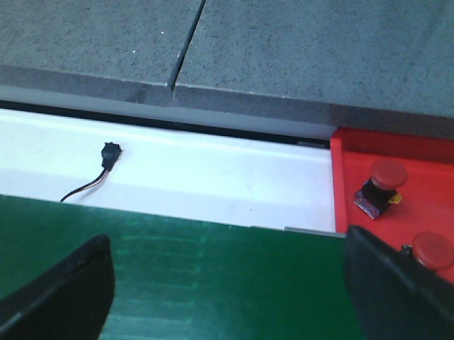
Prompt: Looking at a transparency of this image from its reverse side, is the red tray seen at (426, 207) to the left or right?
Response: Left.

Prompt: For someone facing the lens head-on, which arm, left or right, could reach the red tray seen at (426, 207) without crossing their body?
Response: Left.

